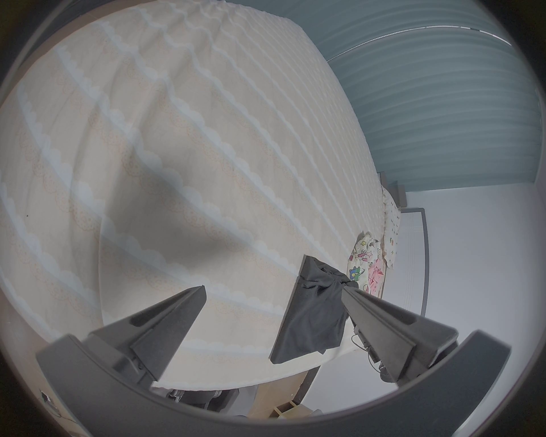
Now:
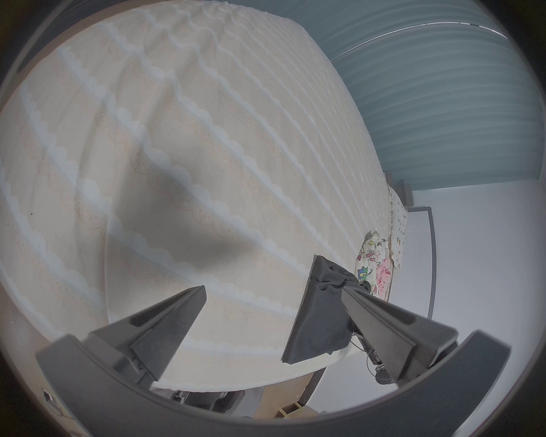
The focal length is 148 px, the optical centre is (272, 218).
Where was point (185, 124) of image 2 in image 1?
[177, 126]
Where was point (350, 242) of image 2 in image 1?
[342, 242]
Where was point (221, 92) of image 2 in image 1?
[215, 93]
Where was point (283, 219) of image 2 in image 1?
[274, 220]
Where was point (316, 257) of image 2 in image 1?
[305, 257]
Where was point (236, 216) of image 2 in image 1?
[227, 218]
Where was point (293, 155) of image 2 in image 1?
[286, 156]
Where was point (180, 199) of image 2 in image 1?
[172, 201]
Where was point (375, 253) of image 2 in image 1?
[367, 253]
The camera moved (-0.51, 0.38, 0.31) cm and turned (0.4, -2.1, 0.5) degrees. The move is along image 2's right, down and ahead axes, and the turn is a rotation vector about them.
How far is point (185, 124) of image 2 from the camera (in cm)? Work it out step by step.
Same point in image 1: (177, 126)
Lens distortion: too large to triangulate
Depth by eye ≈ 13.5 cm
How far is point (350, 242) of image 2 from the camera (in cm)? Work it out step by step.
Same point in image 1: (342, 242)
Lens distortion: too large to triangulate
Depth by eye ≈ 41.5 cm
